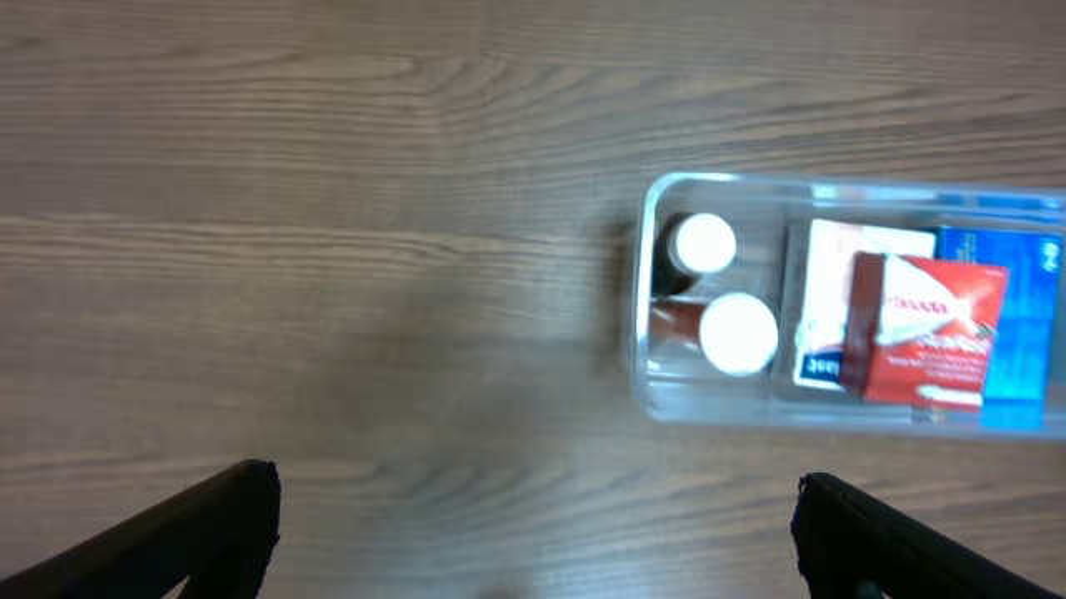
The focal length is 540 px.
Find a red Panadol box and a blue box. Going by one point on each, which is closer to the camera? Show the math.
Red Panadol box: pixel (926, 301), depth ≈ 30.9 cm
Blue box: pixel (1026, 252), depth ≈ 34.9 cm
Depths: 30.9 < 34.9
Closer: red Panadol box
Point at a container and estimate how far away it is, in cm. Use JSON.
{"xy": [772, 215], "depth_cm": 38.1}
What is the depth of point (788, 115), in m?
0.385
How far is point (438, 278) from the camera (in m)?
0.377
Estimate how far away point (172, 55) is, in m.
0.371
